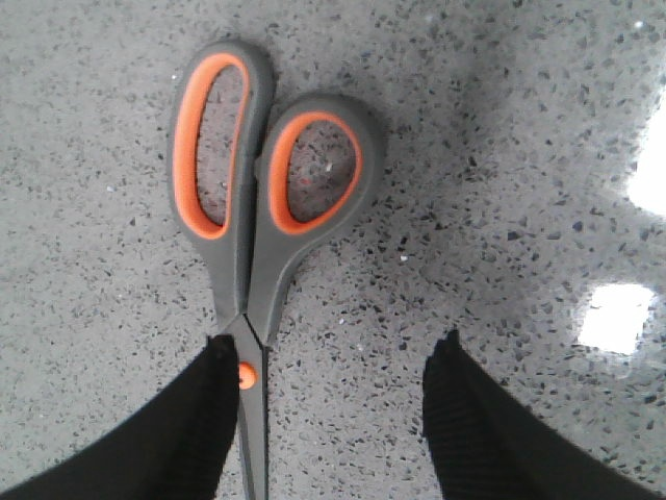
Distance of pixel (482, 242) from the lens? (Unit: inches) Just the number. 6
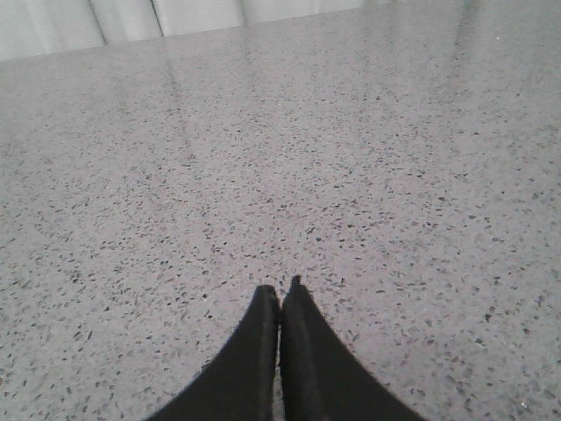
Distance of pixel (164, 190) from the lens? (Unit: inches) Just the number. 10
